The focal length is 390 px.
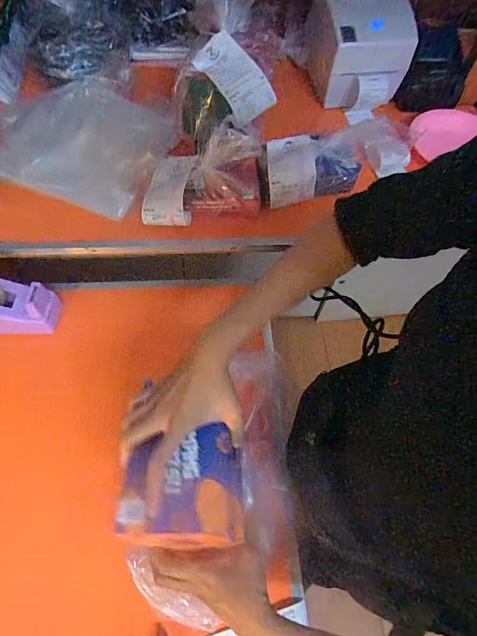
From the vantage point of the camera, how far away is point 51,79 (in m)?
0.82

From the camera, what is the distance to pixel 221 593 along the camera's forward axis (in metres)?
0.44

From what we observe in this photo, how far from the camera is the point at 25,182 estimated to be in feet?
2.29

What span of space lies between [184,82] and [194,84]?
2.1cm

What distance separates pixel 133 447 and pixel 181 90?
613 mm

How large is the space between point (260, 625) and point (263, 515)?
12.8 centimetres

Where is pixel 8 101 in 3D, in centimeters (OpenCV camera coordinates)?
(-50.6, -47.5, 82.2)

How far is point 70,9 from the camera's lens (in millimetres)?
794

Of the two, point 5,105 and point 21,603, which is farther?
point 5,105

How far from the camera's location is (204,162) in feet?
2.05

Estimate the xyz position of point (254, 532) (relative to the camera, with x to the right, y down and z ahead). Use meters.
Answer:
(0.020, 0.280, 0.518)

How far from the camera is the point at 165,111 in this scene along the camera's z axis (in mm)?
750

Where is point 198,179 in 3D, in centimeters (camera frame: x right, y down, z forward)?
(-6.9, -23.6, 65.3)

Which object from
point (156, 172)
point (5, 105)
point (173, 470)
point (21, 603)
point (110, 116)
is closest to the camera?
point (173, 470)

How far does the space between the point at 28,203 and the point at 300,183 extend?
0.48 m

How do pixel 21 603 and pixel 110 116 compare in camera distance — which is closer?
pixel 21 603

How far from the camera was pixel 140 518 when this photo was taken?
38.4 centimetres

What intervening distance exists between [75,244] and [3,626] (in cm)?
55.1

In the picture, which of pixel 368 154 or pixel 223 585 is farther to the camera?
pixel 368 154

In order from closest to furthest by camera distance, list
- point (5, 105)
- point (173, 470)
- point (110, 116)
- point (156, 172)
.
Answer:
point (173, 470), point (156, 172), point (110, 116), point (5, 105)

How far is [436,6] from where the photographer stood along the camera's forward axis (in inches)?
29.63

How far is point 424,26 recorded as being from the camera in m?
0.77

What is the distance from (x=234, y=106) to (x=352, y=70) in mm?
325
